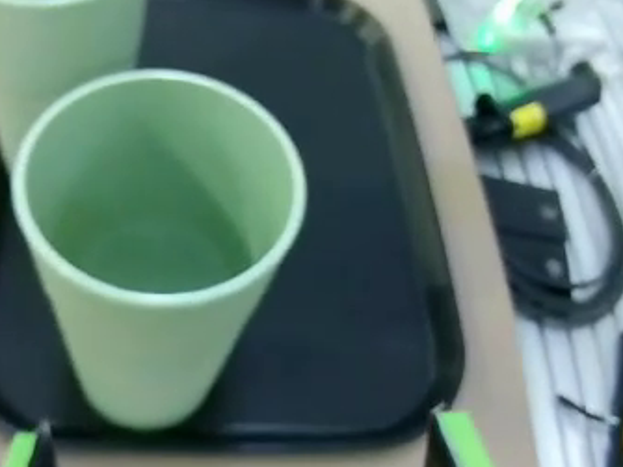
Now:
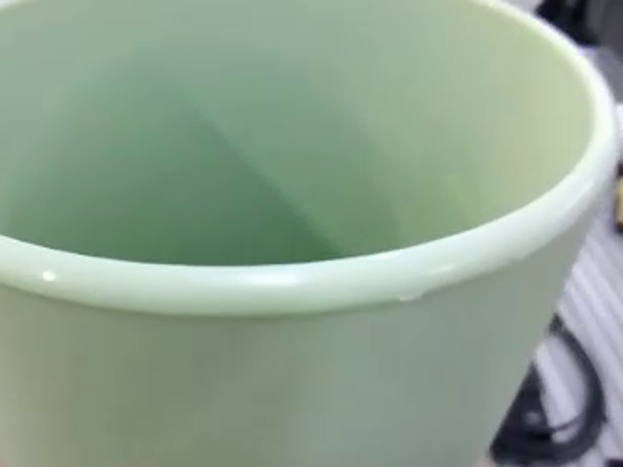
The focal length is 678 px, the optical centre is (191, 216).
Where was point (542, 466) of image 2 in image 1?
[554, 324]
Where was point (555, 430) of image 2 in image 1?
[574, 287]
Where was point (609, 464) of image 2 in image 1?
out of view
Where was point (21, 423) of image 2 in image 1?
on the gripper
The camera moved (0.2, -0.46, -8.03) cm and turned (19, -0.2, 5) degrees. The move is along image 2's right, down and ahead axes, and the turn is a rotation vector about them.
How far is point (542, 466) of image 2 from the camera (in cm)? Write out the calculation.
In image 1: (554, 324)
Lens distortion: too large to triangulate
Depth ≈ 55.7 cm
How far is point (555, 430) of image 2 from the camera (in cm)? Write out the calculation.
In image 1: (574, 287)
Lens distortion: too large to triangulate
Depth ≈ 57.3 cm
